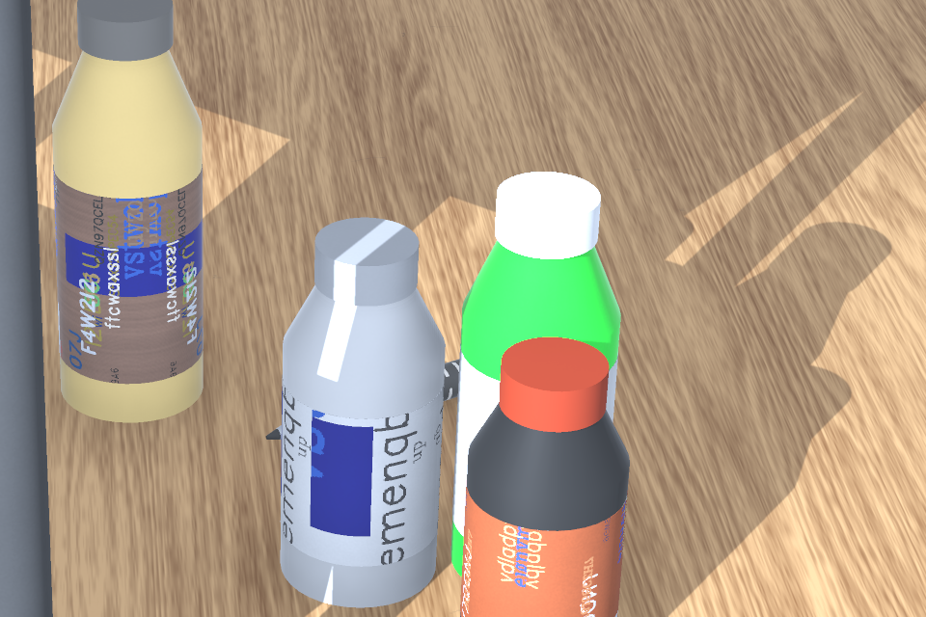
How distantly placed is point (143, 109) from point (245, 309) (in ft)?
0.444

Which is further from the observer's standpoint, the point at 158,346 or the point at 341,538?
the point at 158,346

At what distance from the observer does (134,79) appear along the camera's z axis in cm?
88.8

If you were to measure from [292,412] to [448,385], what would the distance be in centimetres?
12.8

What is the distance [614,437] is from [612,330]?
0.044m

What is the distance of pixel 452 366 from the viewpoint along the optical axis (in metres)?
0.955

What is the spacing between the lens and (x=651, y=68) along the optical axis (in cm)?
120.3

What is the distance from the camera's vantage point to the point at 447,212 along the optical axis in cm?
107.9

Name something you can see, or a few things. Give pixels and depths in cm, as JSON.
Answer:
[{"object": "bottle", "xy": [546, 490], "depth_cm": 78.1}]

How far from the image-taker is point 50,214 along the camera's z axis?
3.493 feet

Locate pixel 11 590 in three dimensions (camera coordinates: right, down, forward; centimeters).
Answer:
(-10.5, 6.5, 65.9)

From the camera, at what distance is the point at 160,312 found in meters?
0.921

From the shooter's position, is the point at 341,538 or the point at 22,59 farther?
the point at 341,538

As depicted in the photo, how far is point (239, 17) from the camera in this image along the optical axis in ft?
4.042

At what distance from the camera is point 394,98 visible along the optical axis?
45.91 inches

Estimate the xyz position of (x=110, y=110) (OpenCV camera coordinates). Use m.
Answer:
(-0.110, -0.062, 0.888)

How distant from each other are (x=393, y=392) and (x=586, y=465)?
0.067 meters

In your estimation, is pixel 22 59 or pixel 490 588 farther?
pixel 490 588
